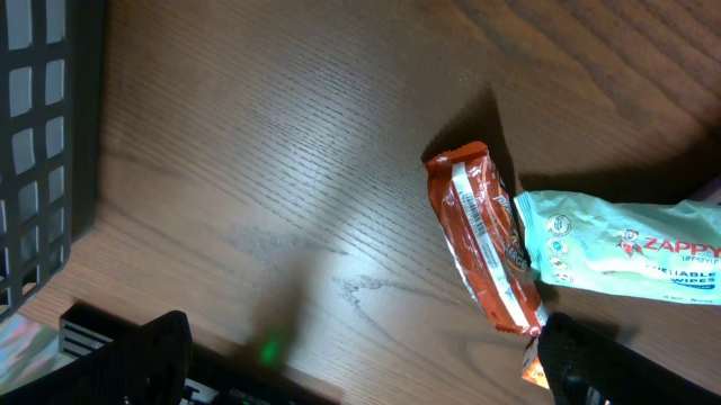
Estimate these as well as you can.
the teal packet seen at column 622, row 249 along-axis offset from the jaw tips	112mm.
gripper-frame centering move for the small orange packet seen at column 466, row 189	Right 66mm / down 22mm.
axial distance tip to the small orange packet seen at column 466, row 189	141mm.
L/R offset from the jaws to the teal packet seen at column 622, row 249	Right 156mm.
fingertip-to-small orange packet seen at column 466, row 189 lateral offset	Right 66mm.
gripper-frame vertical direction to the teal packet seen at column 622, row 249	Down.
